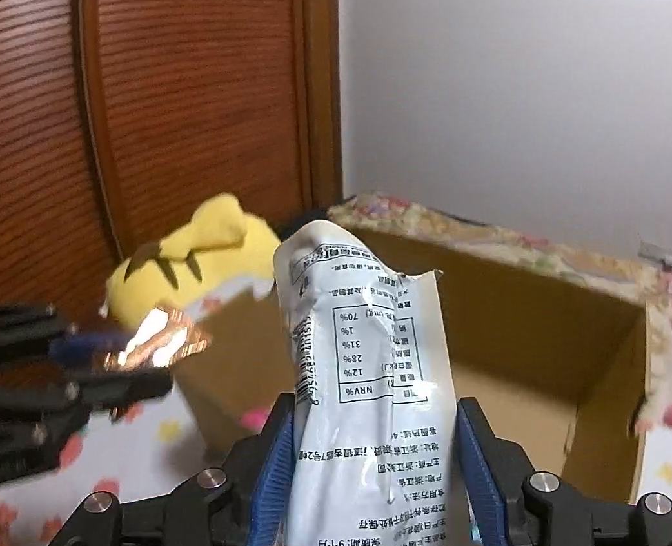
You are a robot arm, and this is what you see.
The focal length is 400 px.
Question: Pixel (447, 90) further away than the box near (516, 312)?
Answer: Yes

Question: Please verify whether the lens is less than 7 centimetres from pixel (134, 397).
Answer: No

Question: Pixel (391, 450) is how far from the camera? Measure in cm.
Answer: About 8.8 centimetres

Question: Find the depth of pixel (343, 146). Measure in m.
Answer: About 2.413 metres

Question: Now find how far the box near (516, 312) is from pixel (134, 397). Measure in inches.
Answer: About 12.2 inches

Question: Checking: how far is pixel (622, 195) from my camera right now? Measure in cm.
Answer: About 154.8 centimetres

